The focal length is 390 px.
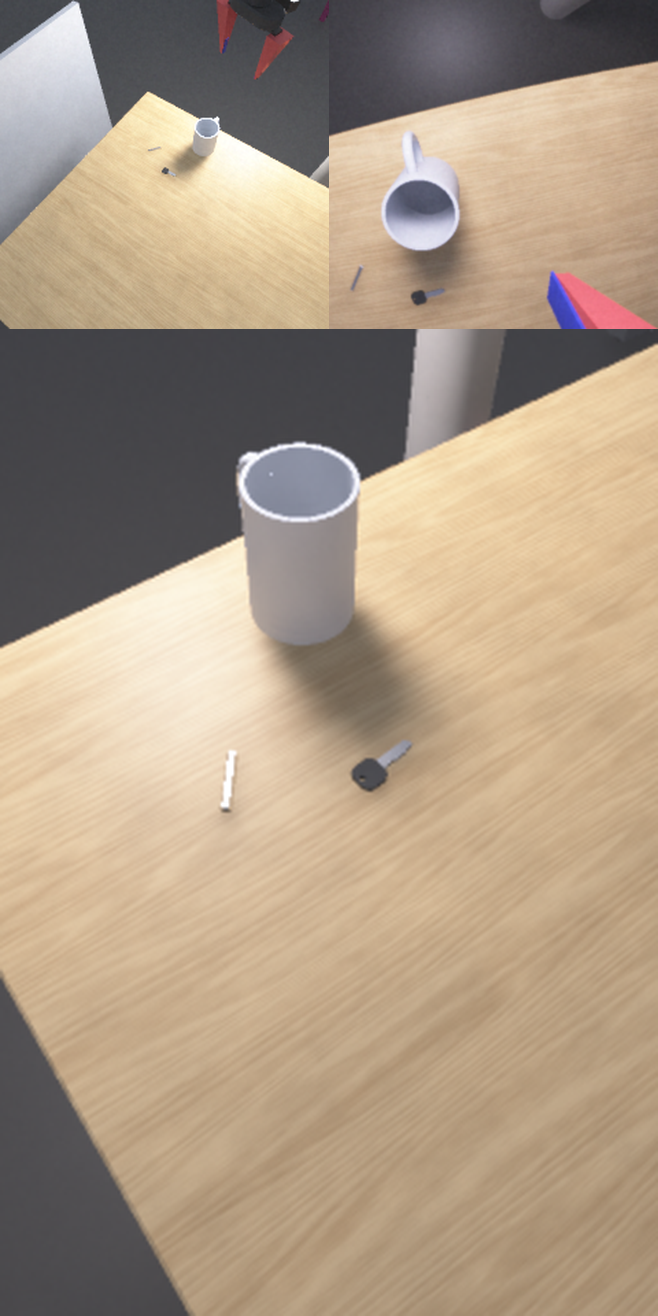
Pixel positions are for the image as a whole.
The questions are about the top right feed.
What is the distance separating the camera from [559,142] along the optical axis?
1.464ft

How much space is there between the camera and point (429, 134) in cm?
43.2

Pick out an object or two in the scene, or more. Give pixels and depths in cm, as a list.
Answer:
- mug (422, 200): 44.2 cm
- key (424, 296): 46.7 cm

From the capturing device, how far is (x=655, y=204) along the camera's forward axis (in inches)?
18.60

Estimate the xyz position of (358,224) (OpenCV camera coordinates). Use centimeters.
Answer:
(-16.2, 7.2, 44.5)

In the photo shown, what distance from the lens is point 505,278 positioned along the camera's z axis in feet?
1.556

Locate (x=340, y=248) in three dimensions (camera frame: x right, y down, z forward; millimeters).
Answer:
(-189, 104, 449)

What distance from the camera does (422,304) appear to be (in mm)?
473

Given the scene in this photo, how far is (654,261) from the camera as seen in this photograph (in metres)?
0.489

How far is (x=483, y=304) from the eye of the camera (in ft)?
1.574

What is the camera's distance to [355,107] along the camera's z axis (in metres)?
1.093
